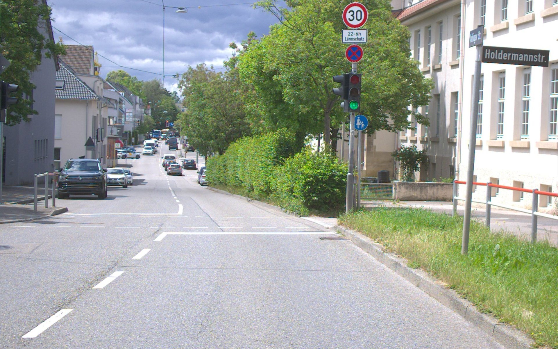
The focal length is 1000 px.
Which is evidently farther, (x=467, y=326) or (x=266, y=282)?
(x=266, y=282)

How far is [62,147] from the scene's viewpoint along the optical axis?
75.5 m

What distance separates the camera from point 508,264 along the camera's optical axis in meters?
10.8

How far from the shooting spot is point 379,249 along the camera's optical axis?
15.1 metres

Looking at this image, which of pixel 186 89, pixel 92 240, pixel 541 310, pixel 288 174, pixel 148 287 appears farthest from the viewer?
pixel 186 89

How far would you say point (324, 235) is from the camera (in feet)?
62.5

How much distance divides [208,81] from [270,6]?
46.7 metres

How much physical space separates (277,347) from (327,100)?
20.4 metres

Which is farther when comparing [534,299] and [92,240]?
[92,240]

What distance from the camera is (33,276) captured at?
12319 millimetres

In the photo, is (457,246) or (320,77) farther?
(320,77)

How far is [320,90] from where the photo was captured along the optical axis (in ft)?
89.6

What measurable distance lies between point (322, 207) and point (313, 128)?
7.43m

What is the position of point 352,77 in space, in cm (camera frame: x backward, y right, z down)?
(-2648, 201, -247)

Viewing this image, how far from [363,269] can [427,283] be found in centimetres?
228

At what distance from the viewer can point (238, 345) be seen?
7977 mm

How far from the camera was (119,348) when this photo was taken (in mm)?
7883

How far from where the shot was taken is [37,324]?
8906 millimetres

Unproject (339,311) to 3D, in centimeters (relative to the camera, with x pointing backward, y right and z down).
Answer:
(-989, 61, 138)

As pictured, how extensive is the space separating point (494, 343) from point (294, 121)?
2433 cm

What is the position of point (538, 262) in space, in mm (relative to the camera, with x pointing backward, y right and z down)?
(-10876, 2860, 995)

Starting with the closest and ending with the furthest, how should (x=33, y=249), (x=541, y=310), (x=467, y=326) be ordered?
(x=541, y=310), (x=467, y=326), (x=33, y=249)

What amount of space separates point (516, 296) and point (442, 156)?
46.3 metres
